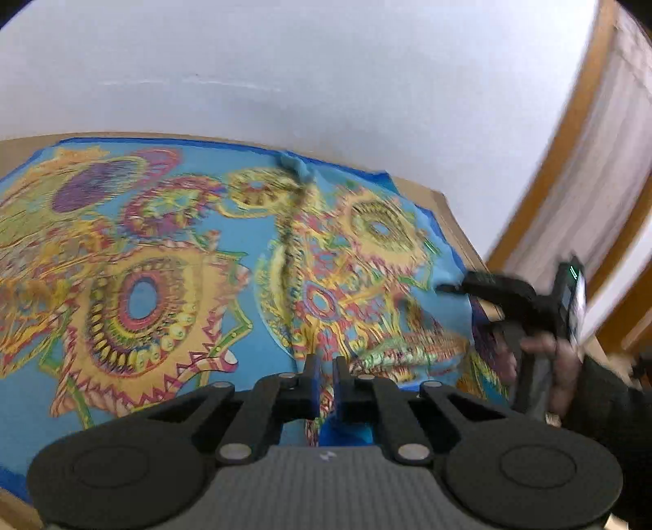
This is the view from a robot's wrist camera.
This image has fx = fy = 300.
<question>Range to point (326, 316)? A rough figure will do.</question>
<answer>Around 334 mm</answer>
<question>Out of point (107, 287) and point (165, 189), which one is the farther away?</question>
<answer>Point (165, 189)</answer>
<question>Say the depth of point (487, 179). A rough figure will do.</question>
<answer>Around 731 mm</answer>
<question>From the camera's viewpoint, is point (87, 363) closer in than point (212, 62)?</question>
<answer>Yep</answer>
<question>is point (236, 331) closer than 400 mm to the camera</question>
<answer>Yep</answer>
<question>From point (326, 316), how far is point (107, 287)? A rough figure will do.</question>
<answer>Around 252 mm</answer>
